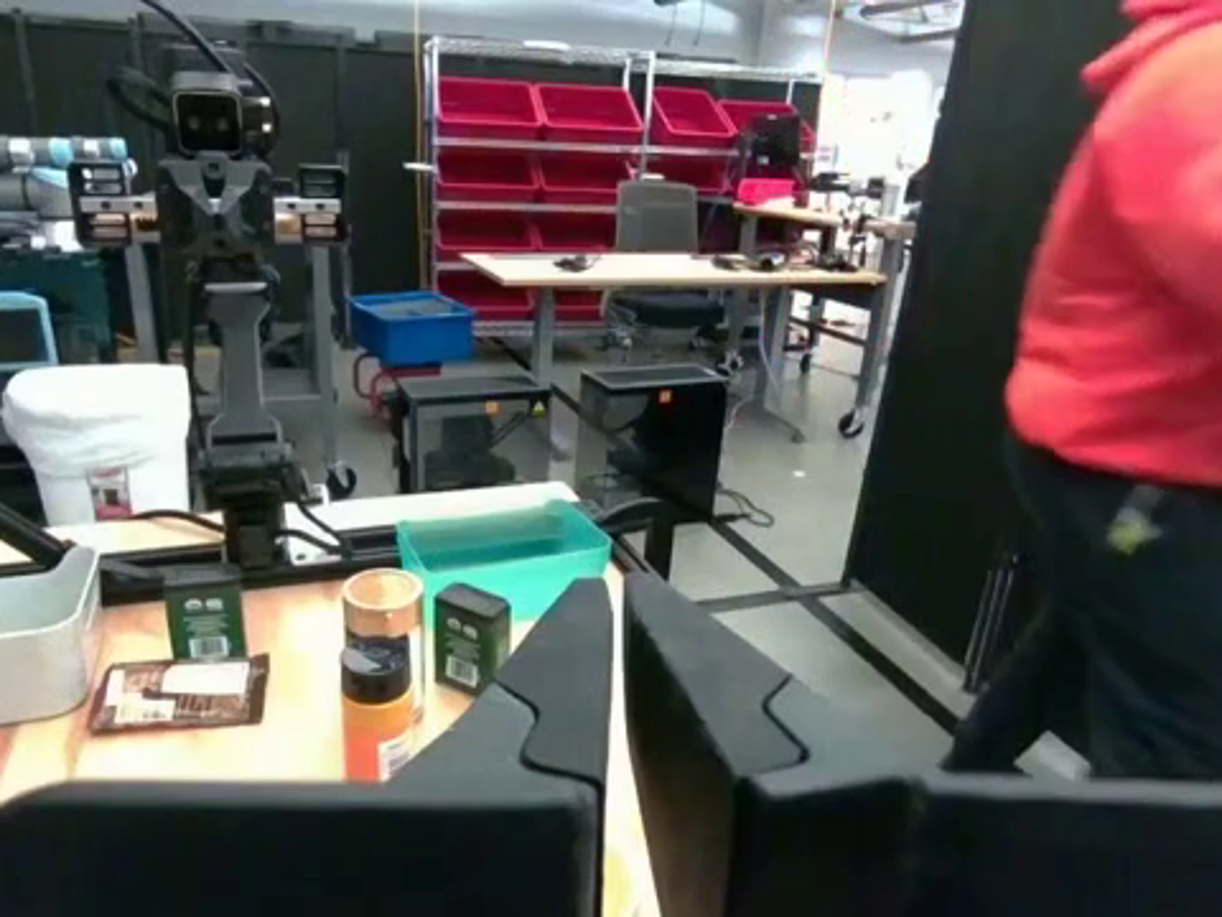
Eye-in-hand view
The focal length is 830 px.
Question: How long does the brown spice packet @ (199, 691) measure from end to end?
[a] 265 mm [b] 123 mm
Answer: [b] 123 mm

